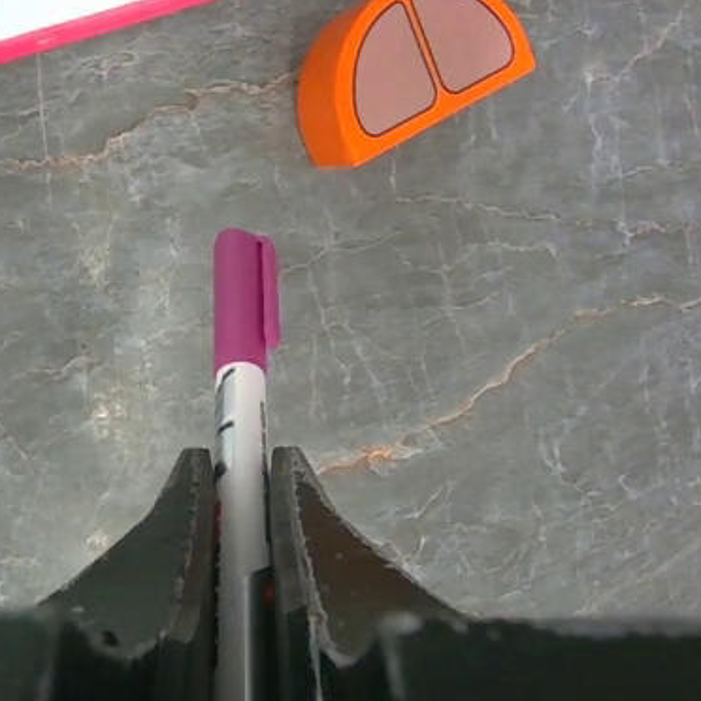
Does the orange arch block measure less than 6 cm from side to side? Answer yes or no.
Yes.
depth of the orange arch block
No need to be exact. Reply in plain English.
That's 22 cm.
